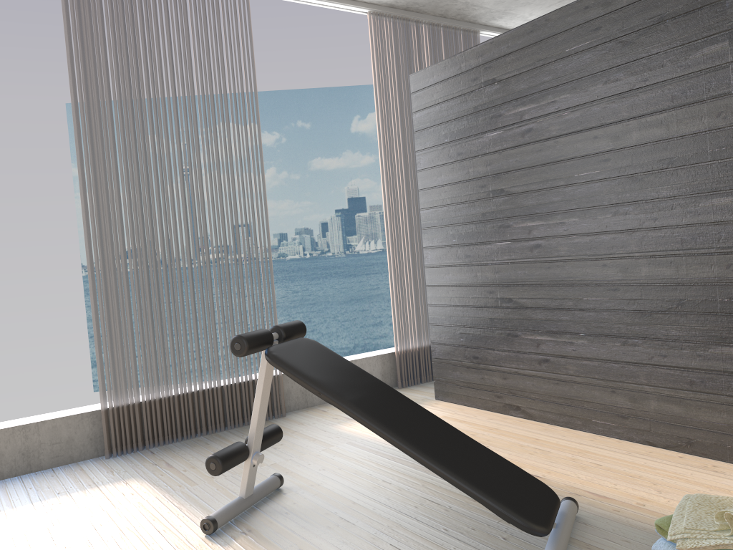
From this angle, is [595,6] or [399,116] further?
[399,116]

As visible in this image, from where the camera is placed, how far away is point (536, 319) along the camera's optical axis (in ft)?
11.3

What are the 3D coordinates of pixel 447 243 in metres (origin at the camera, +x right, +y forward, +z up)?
(0.51, 3.99, 0.20)

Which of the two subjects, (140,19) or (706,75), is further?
(140,19)

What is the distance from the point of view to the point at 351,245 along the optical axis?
33361mm

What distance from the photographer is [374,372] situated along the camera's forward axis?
4.60 metres

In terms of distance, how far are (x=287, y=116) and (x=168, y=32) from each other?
30146 millimetres

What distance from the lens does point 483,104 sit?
3635 mm

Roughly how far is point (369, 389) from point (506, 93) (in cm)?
197

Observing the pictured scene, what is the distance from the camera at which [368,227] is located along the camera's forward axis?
110 ft

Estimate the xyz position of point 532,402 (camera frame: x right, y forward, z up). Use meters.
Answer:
(0.92, 3.53, -0.71)

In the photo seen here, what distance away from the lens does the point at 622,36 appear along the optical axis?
290 centimetres

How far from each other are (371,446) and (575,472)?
1.05m

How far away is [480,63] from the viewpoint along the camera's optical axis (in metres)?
3.63

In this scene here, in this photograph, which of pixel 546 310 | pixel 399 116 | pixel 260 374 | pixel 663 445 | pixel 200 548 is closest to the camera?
pixel 200 548

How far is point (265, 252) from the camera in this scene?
4.04 m

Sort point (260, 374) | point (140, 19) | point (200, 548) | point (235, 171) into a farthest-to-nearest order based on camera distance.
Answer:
point (235, 171) → point (140, 19) → point (260, 374) → point (200, 548)

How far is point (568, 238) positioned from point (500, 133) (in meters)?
0.74

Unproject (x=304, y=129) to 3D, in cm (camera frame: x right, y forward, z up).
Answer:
(-322, 3299, 757)

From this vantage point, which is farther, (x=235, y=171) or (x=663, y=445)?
(x=235, y=171)

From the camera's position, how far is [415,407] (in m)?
2.39

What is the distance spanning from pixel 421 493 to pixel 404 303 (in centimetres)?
216

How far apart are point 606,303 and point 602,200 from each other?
500mm
